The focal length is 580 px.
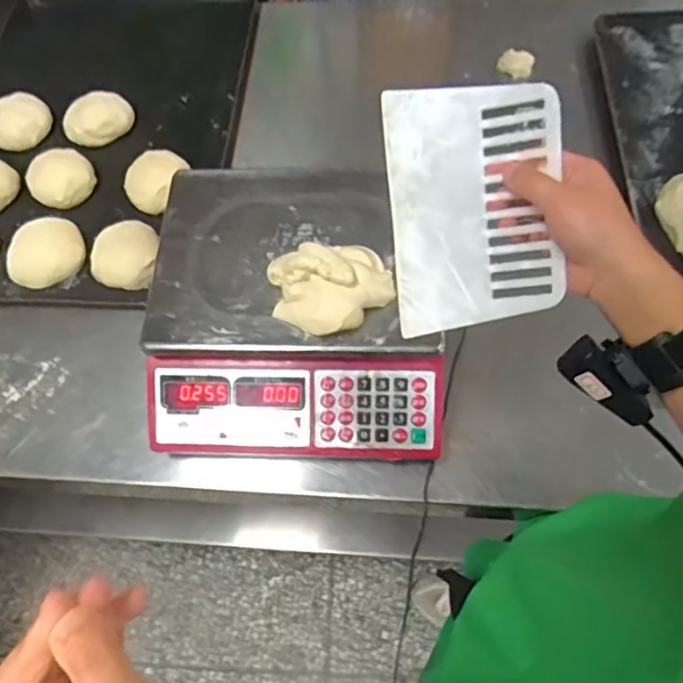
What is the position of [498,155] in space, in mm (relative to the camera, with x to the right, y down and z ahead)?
(107, -126, 409)

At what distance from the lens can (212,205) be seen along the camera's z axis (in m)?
0.64

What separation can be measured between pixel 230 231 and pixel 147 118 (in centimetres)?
35.4

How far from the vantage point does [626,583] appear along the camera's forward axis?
31.1 centimetres

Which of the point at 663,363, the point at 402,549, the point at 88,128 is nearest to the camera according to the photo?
the point at 663,363

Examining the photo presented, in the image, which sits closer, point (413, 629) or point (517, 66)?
point (517, 66)

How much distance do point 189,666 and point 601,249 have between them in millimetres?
1236

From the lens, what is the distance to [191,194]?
64.0 centimetres

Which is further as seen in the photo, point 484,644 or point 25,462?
point 25,462

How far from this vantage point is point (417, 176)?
42.3 cm

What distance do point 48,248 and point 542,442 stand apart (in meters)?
0.62

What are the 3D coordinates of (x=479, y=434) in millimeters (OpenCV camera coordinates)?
(145, 100, 608)

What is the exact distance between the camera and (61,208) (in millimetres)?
771

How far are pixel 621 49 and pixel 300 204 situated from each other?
59.3 centimetres

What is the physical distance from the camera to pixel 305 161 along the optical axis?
0.83 meters

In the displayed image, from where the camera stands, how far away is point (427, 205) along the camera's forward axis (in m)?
0.42

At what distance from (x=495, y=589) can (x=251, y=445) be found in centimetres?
27.2

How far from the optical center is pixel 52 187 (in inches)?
29.84

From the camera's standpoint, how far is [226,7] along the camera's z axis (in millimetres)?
938

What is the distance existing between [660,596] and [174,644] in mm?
1209

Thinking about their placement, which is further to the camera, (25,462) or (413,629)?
(413,629)

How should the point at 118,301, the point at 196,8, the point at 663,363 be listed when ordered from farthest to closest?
the point at 196,8 > the point at 118,301 > the point at 663,363

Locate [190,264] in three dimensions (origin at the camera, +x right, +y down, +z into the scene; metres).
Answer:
(-0.157, -0.077, 0.603)
